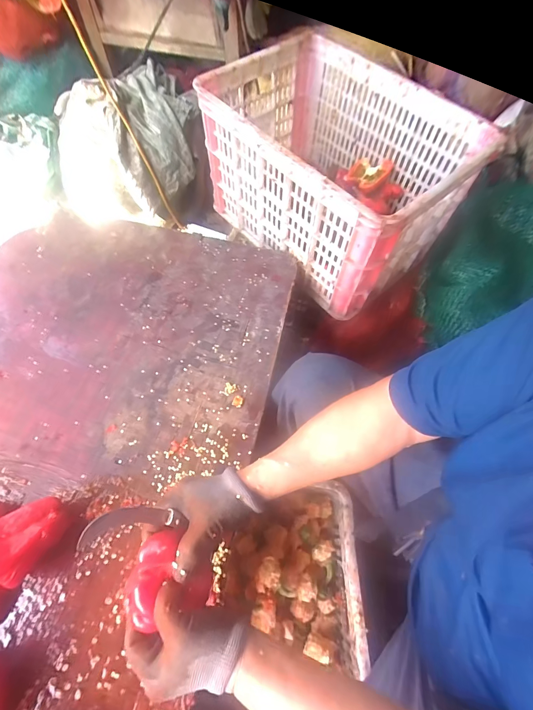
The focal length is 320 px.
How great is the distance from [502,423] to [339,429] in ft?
0.53

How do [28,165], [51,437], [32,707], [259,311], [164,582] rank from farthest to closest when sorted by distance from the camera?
[28,165], [259,311], [51,437], [32,707], [164,582]

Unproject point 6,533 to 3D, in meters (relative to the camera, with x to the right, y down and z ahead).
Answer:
(-0.325, 0.224, 0.401)

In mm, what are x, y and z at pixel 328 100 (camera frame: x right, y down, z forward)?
(148, -613, 771)

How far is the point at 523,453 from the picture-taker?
0.789 feet

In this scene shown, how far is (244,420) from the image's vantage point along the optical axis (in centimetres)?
54.5

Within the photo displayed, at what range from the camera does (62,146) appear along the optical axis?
3.225ft

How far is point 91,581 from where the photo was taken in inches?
17.17

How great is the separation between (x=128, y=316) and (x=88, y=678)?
0.53 metres

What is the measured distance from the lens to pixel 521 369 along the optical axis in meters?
0.26

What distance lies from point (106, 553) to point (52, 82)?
1354 mm

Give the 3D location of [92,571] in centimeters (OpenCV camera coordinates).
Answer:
(-23.9, 29.7, 44.1)

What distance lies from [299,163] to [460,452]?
0.47 meters

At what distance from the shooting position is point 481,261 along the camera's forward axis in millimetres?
671

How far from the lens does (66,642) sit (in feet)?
1.33

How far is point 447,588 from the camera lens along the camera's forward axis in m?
0.35

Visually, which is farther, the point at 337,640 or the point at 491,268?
the point at 491,268

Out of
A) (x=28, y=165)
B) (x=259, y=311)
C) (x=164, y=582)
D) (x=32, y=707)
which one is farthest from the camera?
(x=28, y=165)

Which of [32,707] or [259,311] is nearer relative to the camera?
[32,707]

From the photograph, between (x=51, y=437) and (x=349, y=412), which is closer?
(x=349, y=412)

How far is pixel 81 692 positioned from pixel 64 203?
4.067ft

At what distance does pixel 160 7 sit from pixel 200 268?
83.1 cm

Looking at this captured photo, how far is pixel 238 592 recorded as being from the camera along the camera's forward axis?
1.691ft
